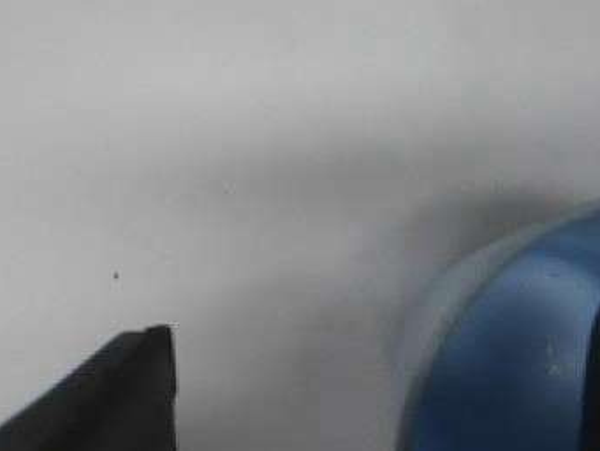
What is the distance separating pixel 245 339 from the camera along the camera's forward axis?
0.606 feet

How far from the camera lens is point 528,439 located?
7.20 inches

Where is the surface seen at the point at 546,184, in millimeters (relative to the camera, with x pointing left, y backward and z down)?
(-54, -186, -9)

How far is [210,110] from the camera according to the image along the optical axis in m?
0.18

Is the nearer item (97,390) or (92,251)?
(97,390)

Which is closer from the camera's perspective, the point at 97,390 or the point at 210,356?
the point at 97,390

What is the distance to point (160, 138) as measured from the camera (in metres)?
0.18

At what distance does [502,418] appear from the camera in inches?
7.21

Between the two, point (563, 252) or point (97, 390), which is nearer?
point (97, 390)

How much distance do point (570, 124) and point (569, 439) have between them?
6.8 cm

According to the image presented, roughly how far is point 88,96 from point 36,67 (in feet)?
0.04

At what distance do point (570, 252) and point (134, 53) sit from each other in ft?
0.34

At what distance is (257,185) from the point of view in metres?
0.18

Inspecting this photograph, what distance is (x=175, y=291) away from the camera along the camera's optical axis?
0.605ft

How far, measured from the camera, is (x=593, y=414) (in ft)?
0.38

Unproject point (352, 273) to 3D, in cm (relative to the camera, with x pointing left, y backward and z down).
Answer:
(-1.1, -18.5, 1.0)

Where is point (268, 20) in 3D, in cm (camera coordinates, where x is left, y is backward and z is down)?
(0.7, -18.6, -4.4)

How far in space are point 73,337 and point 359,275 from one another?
0.198 ft

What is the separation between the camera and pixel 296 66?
186mm

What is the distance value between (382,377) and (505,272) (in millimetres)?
35
